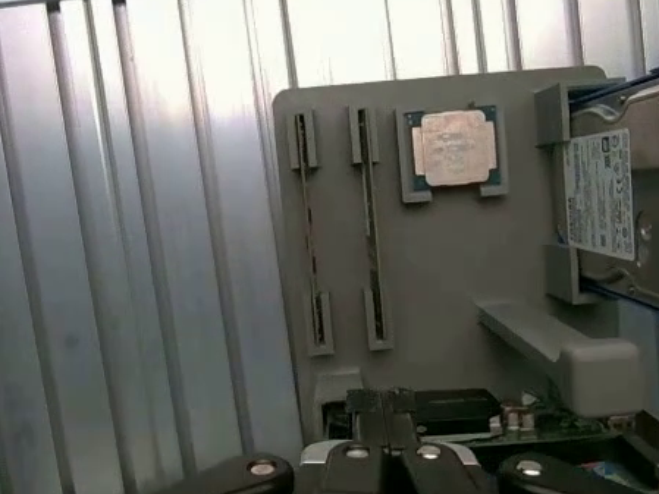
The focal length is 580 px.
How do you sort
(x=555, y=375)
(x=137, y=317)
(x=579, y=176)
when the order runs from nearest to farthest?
1. (x=555, y=375)
2. (x=579, y=176)
3. (x=137, y=317)

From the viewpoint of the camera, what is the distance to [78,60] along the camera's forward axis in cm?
35.5

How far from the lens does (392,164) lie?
0.349m

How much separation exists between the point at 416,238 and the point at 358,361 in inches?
3.31

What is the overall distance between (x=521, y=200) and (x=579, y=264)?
5.4 centimetres

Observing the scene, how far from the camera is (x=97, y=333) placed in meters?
0.371

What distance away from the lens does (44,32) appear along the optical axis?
0.353 metres

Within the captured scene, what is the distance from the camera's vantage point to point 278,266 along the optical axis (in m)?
0.367

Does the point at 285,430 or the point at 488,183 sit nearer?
the point at 488,183

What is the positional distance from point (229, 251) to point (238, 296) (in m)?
0.029

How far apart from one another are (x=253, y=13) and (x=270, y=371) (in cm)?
22.5

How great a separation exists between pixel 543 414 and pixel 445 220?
12.3 centimetres

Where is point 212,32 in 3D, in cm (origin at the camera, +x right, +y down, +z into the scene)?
(-7.2, -13.2, 35.4)

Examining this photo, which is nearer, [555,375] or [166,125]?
[555,375]

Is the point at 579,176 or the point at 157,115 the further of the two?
the point at 157,115

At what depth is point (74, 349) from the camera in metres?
0.371

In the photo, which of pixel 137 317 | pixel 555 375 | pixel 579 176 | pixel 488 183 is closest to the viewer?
pixel 555 375

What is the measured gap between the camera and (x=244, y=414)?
376mm

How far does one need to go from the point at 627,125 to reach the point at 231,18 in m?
0.235

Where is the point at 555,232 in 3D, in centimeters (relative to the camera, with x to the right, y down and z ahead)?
(14.0, -0.9, 35.5)

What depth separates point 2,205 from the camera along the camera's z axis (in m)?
0.362

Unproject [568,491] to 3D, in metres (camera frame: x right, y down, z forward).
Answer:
(0.040, 0.041, 0.095)

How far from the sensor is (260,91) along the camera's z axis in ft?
1.177
